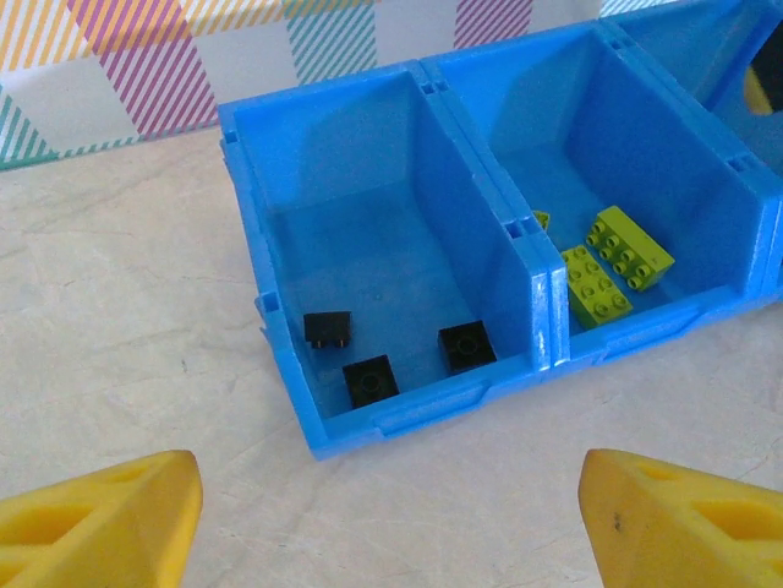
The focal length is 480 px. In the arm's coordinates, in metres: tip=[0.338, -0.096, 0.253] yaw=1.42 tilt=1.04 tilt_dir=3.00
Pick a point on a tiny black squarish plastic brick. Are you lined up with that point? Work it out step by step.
Tiny black squarish plastic brick: pixel (466, 346)
Where the gripper would land if lowered straight down: (391, 569)
Error right in the image ≈ 0.054 m
Error up in the image ≈ 0.134 m
Image right, in the arm's axes = (cos(yaw), sin(yaw)) = (cos(1.42), sin(1.42)) = (0.150, 0.989)
Image up, in the arm's axes = (-sin(yaw), cos(yaw)) = (-0.989, 0.150)
Move = error right × image right + error up × image up = 0.054 × (0.150, 0.989) + 0.134 × (-0.989, 0.150) = (-0.124, 0.074) m
Goal = tip + move = (0.338, -0.096) + (-0.124, 0.074) = (0.214, -0.022) m
Length of the move = √((-0.124)² + 0.074²) = 0.144 m
Lined up (within 0.02 m)? 0.144 ≥ 0.02, so no
